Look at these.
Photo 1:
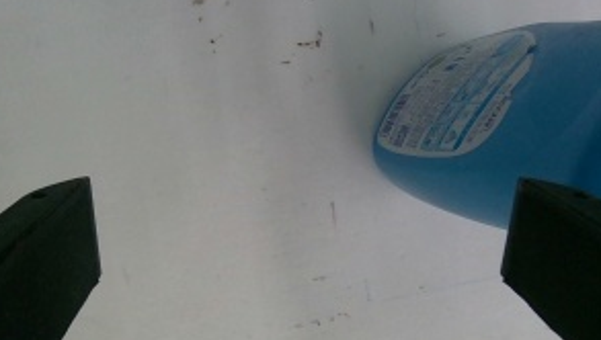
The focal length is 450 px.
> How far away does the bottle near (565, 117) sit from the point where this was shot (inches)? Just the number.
5.1
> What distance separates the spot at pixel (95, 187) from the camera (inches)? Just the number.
9.4
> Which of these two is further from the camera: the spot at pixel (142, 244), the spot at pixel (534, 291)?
spot at pixel (142, 244)
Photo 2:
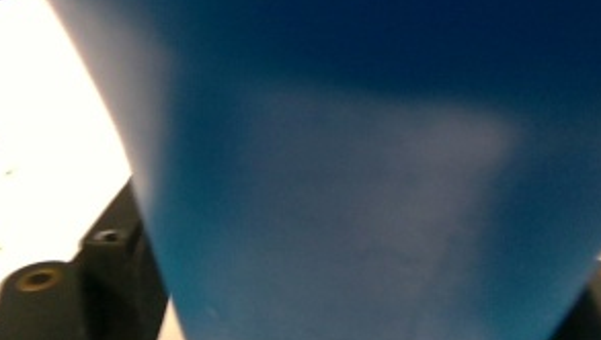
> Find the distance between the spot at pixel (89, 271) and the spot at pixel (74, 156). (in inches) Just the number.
6.4
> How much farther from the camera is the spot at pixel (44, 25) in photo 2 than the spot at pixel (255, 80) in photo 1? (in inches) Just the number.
2.2
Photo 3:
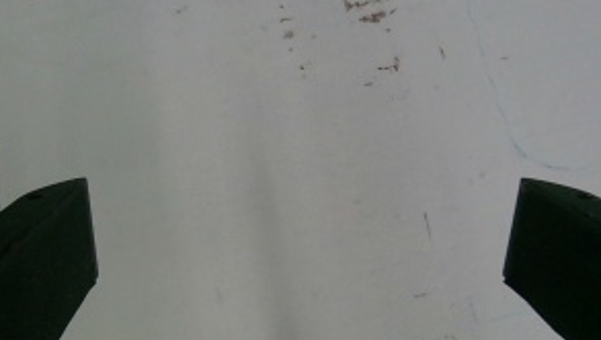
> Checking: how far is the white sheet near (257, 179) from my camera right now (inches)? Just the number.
10.1
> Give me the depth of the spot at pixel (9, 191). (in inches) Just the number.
9.3
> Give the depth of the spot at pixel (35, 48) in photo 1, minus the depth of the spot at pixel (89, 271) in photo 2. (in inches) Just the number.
5.9
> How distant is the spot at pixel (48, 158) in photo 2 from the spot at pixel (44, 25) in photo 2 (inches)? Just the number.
5.5
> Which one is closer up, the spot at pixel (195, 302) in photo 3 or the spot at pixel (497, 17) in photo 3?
spot at pixel (195, 302) in photo 3
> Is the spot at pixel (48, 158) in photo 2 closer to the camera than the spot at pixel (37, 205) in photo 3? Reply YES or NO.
NO
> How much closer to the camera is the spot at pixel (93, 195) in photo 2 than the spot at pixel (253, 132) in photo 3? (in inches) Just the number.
2.4
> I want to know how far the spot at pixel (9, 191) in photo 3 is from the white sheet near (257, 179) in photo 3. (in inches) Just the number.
5.6
